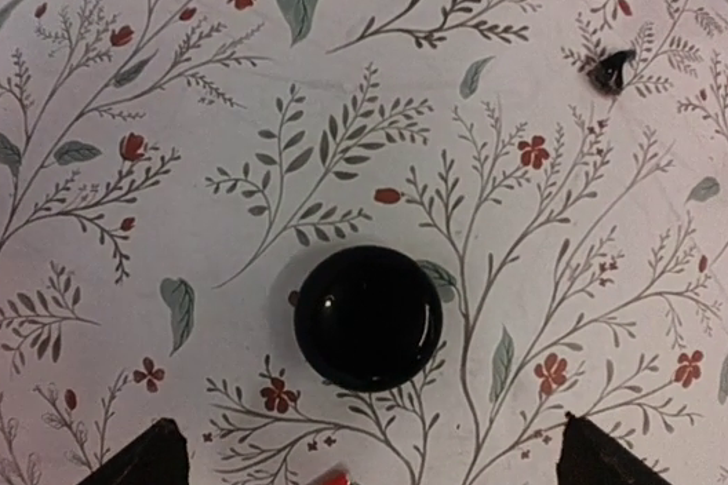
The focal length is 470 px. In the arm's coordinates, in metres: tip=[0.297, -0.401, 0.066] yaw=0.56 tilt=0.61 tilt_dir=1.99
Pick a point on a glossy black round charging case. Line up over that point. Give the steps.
Glossy black round charging case: at (368, 318)
Spot straight below the gripper: (358, 394)
Error right in the picture ≈ 0.003 m
Error up in the picture ≈ 0.026 m
Picture right, in the arm's axes = (cos(yaw), sin(yaw)) = (cos(0.56), sin(0.56)) = (0.847, 0.531)
Picture up, in the arm's axes = (-sin(yaw), cos(yaw)) = (-0.531, 0.847)
Move = error right · picture right + error up · picture up = 0.003 · (0.847, 0.531) + 0.026 · (-0.531, 0.847) = (-0.011, 0.024) m
New position = tip + move = (0.297, -0.401) + (-0.011, 0.024) = (0.286, -0.377) m
Length of the move = √((-0.011)² + 0.024²) = 0.026 m
Already lined up (within 0.02 m)? 0.026 ≥ 0.02, so no
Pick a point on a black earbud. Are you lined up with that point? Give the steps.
Black earbud: at (610, 69)
Spot straight below the gripper: (358, 394)
Error right in the picture ≈ 0.109 m
Error up in the picture ≈ 0.124 m
Picture right, in the arm's axes = (cos(yaw), sin(yaw)) = (cos(0.56), sin(0.56)) = (0.847, 0.531)
Picture up, in the arm's axes = (-sin(yaw), cos(yaw)) = (-0.531, 0.847)
Move = error right · picture right + error up · picture up = 0.109 · (0.847, 0.531) + 0.124 · (-0.531, 0.847) = (0.026, 0.163) m
New position = tip + move = (0.297, -0.401) + (0.026, 0.163) = (0.323, -0.238) m
Length of the move = √(0.026² + 0.163²) = 0.165 m
Lined up (within 0.02 m)? 0.165 ≥ 0.02, so no
